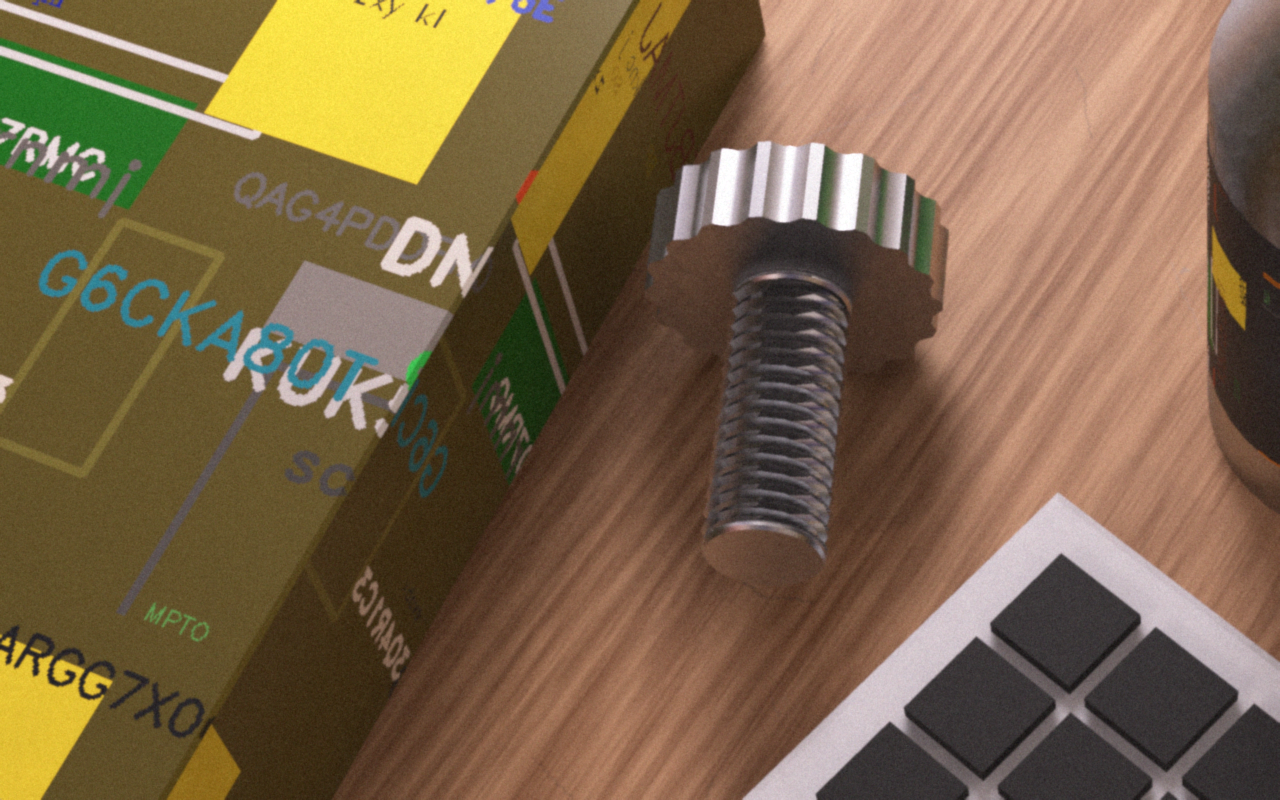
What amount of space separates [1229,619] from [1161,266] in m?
0.067

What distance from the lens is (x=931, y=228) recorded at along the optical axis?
0.500 meters

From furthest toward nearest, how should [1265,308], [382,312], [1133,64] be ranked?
[1133,64], [382,312], [1265,308]

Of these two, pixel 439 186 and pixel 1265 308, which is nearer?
pixel 1265 308

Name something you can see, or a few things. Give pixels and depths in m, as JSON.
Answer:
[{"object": "bolt", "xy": [789, 327], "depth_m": 0.494}]

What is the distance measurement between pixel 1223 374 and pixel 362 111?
0.464ft

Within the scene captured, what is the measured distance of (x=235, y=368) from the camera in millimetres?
482

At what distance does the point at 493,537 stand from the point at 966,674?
88mm

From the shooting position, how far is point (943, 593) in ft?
1.649

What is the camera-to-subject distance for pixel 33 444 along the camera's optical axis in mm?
481

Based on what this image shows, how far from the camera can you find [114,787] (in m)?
0.448

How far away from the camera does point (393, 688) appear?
507 mm

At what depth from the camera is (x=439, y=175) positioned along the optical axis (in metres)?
0.495

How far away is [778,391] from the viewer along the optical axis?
19.25 inches

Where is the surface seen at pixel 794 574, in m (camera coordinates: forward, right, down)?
(0.487, 0.024, 0.027)

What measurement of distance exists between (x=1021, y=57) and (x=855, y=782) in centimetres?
14.9

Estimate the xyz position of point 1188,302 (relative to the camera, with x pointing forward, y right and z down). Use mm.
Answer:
(523, 91, -16)
